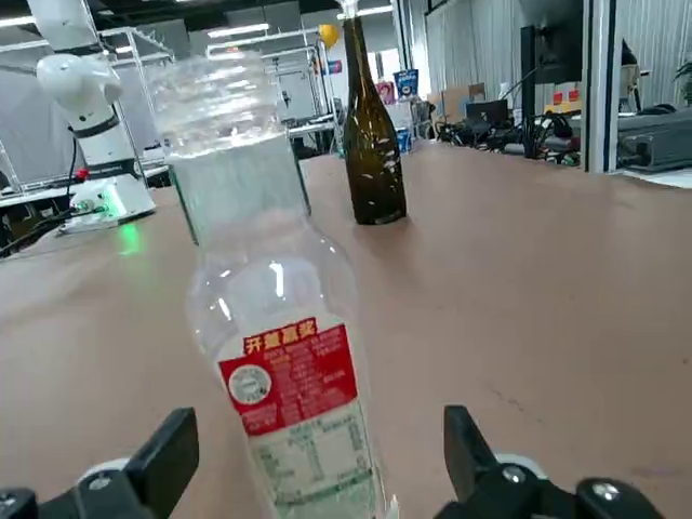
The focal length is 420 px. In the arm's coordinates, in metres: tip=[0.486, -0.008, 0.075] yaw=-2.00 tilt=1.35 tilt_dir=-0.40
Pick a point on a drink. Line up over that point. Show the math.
Drink: at (283, 358)
Where the gripper would land: (324, 407)
Error right in the picture ≈ -0.006 m
Error up in the picture ≈ -0.019 m, ignoring height (the point only appears above the landing spot because of the viewpoint)
Picture right, in the arm's axes = (cos(yaw), sin(yaw)) = (cos(-2.00), sin(-2.00)) = (-0.416, -0.909)
Picture up, in the arm's axes = (-sin(yaw), cos(yaw)) = (0.909, -0.416)
Move = error right * picture right + error up * picture up = -0.006 * (-0.416, -0.909) + (-0.019) * (0.909, -0.416) = (-0.015, 0.013) m
Target = tip + move = (0.486, -0.008) + (-0.015, 0.013) = (0.471, 0.005) m
Length of the move = sqrt((-0.015)^2 + 0.013^2) = 0.01985 m
Already lined up (within 0.02 m)? 0.01985 < 0.02, so yes
